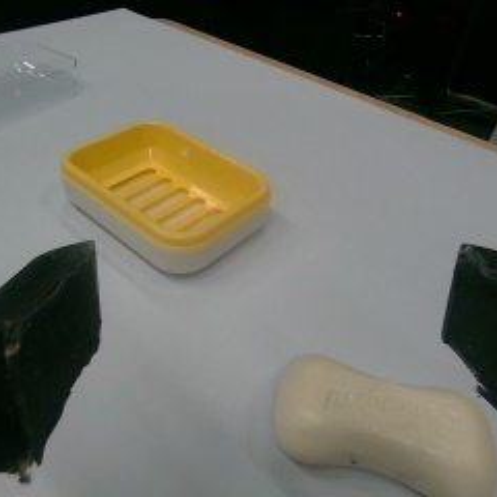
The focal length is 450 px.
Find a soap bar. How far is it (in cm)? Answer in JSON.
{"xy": [406, 431], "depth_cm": 18.1}
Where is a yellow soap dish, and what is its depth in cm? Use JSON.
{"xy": [170, 193], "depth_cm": 32.5}
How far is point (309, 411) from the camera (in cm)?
18.9
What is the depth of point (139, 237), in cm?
26.7
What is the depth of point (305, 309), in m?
0.27
